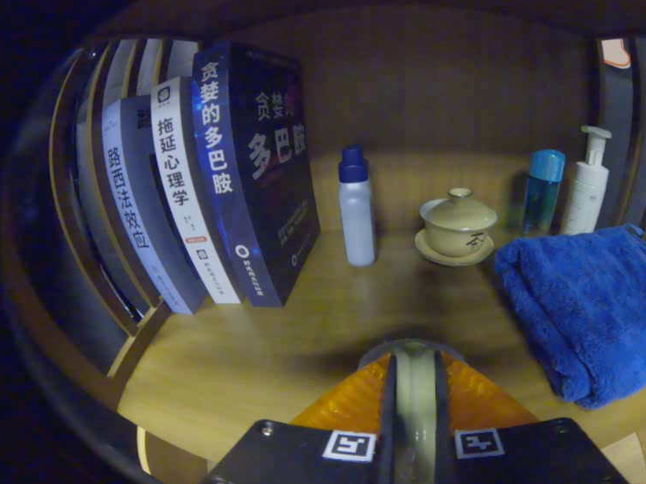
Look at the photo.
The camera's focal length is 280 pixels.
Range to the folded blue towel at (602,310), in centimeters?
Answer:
10.7 cm
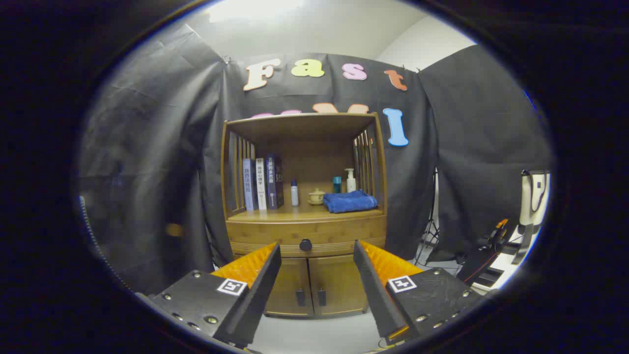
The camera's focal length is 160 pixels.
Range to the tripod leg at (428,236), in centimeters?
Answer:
117.0 cm
